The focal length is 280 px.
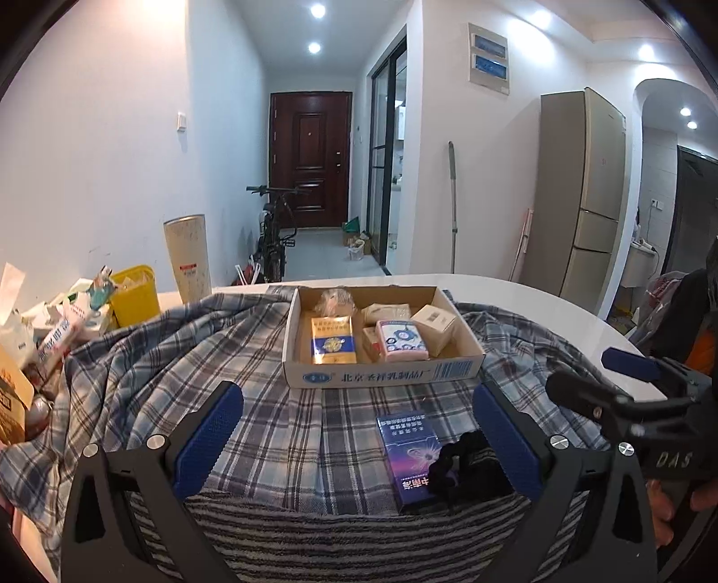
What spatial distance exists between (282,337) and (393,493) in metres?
0.272

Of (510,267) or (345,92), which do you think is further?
(345,92)

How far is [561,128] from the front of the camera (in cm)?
116.7

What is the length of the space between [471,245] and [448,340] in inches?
60.17

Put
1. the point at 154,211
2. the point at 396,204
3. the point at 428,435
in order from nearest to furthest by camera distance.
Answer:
the point at 428,435 < the point at 154,211 < the point at 396,204

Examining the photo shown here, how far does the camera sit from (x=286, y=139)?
3460 millimetres

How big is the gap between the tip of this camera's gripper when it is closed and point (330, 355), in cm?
18.9

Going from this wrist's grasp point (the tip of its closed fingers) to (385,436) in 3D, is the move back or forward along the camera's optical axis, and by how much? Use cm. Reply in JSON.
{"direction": "forward", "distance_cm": 9.7}

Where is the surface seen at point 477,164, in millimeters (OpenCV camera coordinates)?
(745, -867, 1462)

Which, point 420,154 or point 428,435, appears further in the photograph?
point 420,154

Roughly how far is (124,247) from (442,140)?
165.6 cm

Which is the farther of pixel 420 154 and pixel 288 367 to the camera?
pixel 420 154

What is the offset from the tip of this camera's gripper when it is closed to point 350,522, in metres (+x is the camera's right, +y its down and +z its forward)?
(-0.005, 0.113, 0.012)

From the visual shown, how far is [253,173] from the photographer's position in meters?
2.717

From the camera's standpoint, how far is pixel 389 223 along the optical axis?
2.755 m

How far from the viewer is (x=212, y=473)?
18.8 centimetres

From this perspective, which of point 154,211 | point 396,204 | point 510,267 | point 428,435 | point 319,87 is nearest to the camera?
point 428,435

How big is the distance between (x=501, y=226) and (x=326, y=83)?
339.6 centimetres

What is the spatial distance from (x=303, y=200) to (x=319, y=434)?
13.631 feet

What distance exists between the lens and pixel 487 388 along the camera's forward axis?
3.87 inches

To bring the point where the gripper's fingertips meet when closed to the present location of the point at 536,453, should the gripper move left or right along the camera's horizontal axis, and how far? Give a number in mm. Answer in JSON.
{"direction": "right", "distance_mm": 52}

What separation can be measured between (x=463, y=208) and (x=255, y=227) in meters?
2.317

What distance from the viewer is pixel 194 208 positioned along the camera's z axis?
4.106ft

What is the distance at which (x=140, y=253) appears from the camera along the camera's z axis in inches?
30.12

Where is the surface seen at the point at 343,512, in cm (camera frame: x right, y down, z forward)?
(-1.3, 16.9, 17.5)

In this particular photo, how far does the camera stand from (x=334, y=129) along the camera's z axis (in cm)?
351.5

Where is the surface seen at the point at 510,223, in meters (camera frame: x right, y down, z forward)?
(1.070, -0.559, 1.679)
